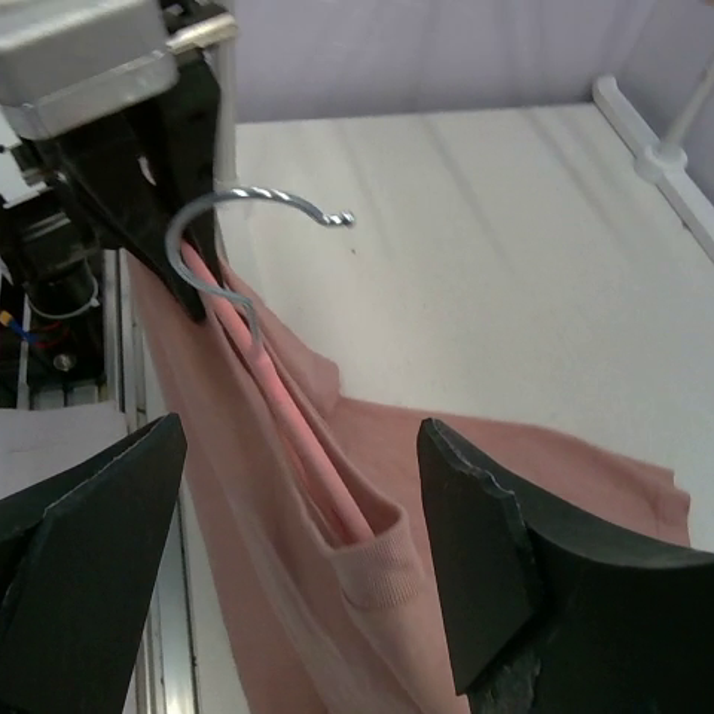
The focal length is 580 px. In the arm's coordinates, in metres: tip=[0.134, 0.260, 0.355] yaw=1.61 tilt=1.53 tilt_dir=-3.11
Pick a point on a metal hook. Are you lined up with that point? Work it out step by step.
Metal hook: pixel (197, 207)
Where the gripper would land, going straight down: (274, 658)
Error right in the image ≈ -0.044 m
Error up in the image ≈ 0.115 m
Image right, in the arm's axes = (cos(yaw), sin(yaw)) = (cos(1.61), sin(1.61)) = (-0.039, 0.999)
Image up, in the arm's axes = (-sin(yaw), cos(yaw)) = (-0.999, -0.039)
Move = error right · image right + error up · image up = -0.044 · (-0.039, 0.999) + 0.115 · (-0.999, -0.039) = (-0.113, -0.048) m
New position = tip + move = (0.134, 0.260) + (-0.113, -0.048) = (0.021, 0.212) m
Length of the move = √((-0.113)² + (-0.048)²) = 0.123 m
Lined up (within 0.02 m)? 0.123 ≥ 0.02, so no
